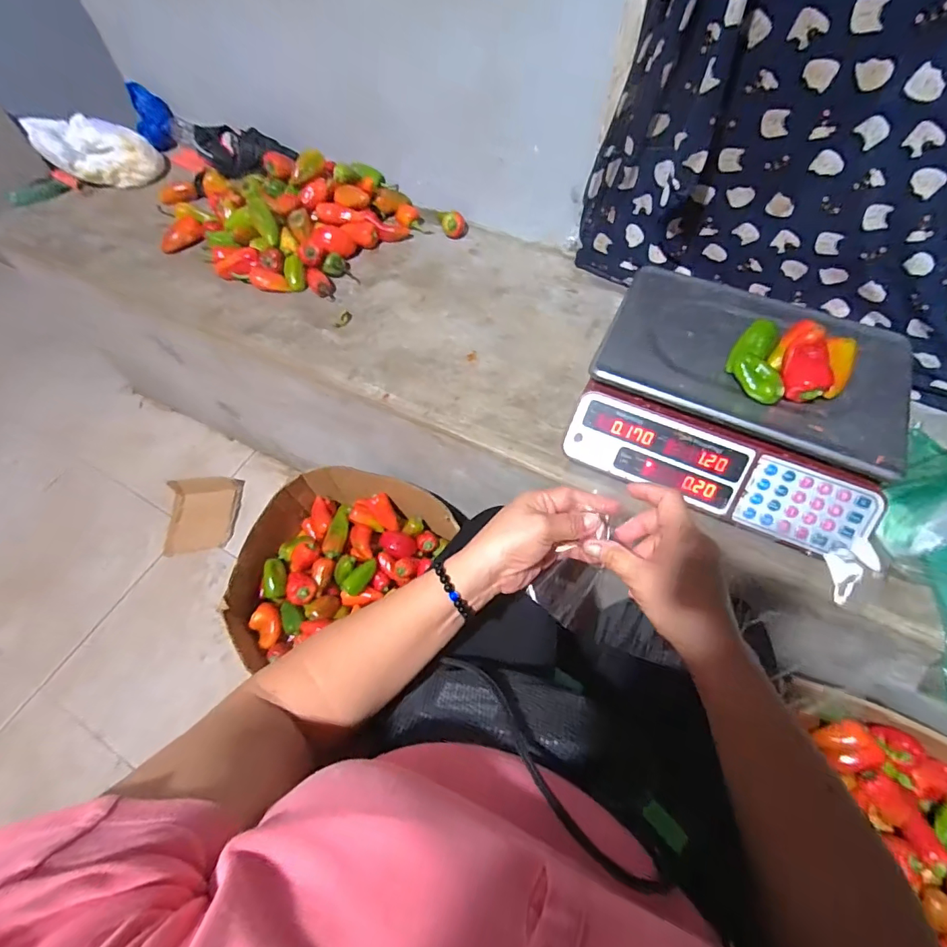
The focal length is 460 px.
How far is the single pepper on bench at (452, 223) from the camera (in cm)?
86.3
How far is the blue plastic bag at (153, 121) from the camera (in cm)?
100.1
